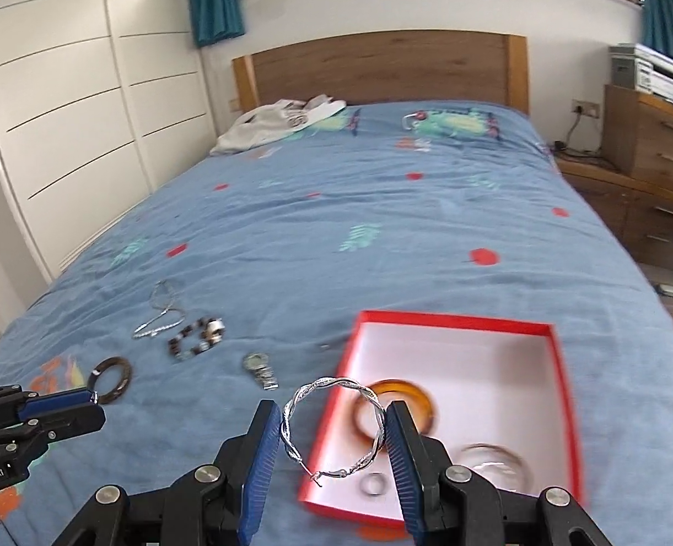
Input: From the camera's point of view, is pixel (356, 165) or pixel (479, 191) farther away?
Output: pixel (356, 165)
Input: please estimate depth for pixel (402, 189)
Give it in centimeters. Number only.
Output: 73.5
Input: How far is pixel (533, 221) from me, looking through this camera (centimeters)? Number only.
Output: 56.9
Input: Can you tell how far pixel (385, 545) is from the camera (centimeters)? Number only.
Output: 18.4
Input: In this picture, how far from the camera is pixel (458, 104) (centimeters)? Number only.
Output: 127.8
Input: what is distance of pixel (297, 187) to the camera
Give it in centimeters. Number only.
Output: 80.9
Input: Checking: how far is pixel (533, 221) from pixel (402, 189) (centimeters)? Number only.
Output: 29.5
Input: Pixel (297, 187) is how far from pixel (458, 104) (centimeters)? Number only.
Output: 94.3
